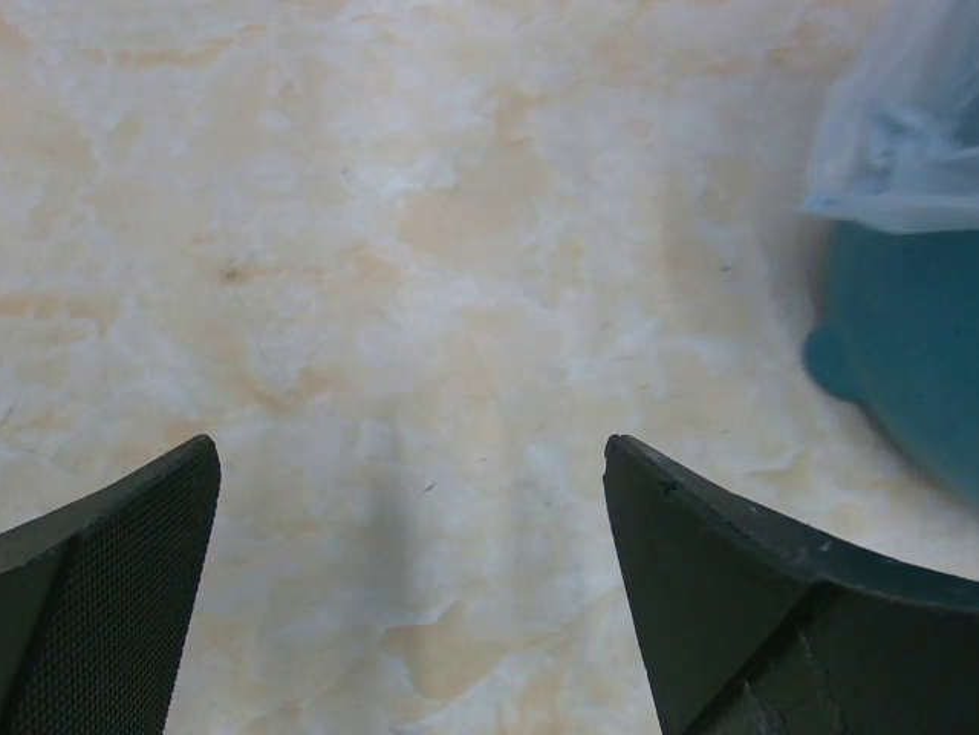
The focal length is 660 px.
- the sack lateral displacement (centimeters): 14 to the right
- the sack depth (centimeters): 18
